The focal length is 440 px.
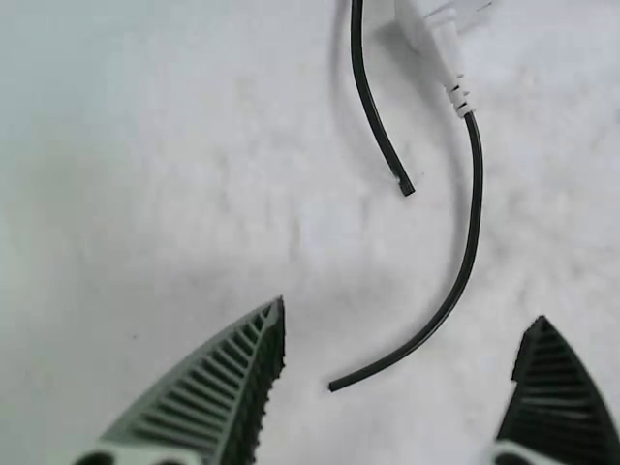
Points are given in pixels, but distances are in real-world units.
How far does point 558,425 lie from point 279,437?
10.2 centimetres

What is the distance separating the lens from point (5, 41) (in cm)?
21.4

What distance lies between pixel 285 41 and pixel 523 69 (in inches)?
4.10

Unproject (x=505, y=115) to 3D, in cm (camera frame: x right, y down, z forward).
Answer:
(8.1, -4.9, 18.1)

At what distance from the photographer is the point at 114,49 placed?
20.6 cm

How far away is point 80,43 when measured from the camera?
0.209 metres

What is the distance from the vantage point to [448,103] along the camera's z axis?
0.185 m

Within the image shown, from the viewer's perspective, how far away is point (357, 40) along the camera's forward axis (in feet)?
0.619

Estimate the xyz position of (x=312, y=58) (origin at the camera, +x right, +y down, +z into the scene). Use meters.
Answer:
(0.001, -0.078, 0.196)

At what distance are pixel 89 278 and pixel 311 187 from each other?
9.8 cm

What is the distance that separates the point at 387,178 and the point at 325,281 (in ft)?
0.162

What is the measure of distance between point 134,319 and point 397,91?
0.144 metres

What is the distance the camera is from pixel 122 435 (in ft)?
0.246

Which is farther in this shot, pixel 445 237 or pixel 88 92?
pixel 88 92

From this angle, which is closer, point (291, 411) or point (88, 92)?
point (291, 411)

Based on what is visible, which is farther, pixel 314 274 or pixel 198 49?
pixel 198 49

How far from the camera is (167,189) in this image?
0.186m

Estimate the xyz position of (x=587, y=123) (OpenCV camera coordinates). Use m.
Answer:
(0.113, -0.045, 0.178)

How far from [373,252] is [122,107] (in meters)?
0.130

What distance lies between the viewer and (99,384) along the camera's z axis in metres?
0.168

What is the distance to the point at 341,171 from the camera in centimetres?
18.1
